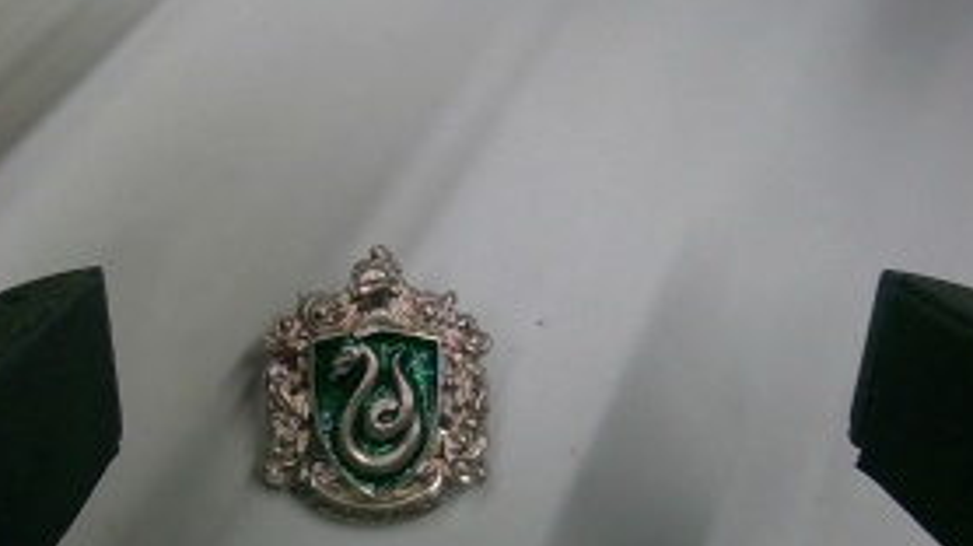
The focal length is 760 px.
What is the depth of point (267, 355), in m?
0.115
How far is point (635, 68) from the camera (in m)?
0.158
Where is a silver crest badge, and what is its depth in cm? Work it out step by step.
Pixel: (376, 386)
Opposite edges: (371, 520), (379, 247)
Apparent size = √((379 - 371)² + (520 - 247)²) = 273 px
Physical size ≈ 4.1 cm
Distance = focal length × physical size / apparent size = 760 × 4.1 / 273 = 11.4 cm
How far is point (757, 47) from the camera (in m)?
0.164
